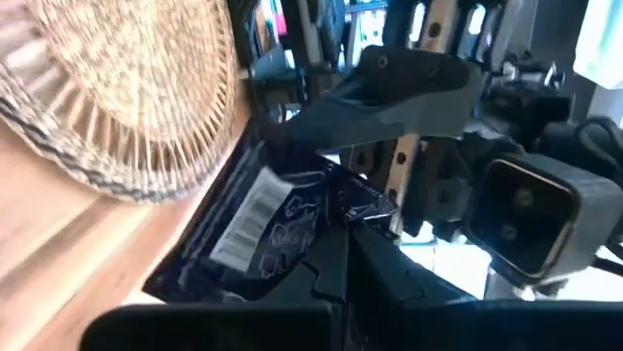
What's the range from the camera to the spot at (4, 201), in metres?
0.200 m
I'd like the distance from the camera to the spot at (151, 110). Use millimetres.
321 mm
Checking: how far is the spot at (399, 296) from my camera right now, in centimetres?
6.1 cm
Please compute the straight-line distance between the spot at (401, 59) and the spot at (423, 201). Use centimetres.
7.1 cm
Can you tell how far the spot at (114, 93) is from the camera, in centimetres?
27.8 cm
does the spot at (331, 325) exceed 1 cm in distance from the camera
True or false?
True
